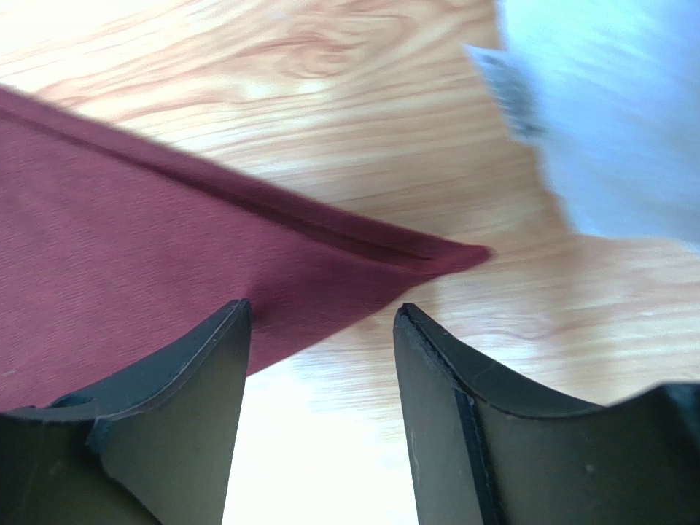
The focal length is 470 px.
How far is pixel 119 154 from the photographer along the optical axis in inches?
6.83

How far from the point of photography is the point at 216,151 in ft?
0.56

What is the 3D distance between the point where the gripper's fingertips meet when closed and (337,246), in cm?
3.3

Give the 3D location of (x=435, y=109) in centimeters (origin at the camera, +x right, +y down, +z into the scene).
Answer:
(2.9, -5.2, 16.2)

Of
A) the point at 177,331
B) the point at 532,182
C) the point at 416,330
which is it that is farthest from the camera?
the point at 177,331

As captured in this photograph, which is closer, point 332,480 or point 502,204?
point 502,204

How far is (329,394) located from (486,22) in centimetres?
14.3

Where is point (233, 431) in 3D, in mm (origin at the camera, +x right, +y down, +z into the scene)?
(-31, 45, 123)

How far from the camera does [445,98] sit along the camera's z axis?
0.16 meters

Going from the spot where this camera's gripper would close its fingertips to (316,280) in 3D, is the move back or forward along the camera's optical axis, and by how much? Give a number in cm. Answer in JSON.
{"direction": "forward", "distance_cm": 2.5}

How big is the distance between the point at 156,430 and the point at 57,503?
2.0 centimetres

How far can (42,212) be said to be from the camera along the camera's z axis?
0.18 meters

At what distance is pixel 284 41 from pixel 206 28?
0.03 m

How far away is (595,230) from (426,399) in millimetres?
99

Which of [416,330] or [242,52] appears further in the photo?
[242,52]

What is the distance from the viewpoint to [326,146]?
0.549 feet

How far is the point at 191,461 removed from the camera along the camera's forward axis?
3.35 inches

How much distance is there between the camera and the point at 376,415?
18.3 cm

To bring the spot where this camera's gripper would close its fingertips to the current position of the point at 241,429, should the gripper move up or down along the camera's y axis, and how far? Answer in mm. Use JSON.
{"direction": "down", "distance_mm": 52}

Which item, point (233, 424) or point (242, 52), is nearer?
point (233, 424)

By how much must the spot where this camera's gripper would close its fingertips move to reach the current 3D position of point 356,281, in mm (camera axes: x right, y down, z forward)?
(12, -10, 23)

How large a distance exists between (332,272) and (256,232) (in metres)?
0.03

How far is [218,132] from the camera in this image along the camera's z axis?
0.559ft

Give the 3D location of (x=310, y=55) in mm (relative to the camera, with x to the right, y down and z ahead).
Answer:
(-14, -72, 162)

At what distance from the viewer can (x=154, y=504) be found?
0.07m

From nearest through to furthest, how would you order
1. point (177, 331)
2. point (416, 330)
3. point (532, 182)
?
1. point (416, 330)
2. point (532, 182)
3. point (177, 331)

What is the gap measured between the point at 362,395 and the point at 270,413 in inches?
1.49
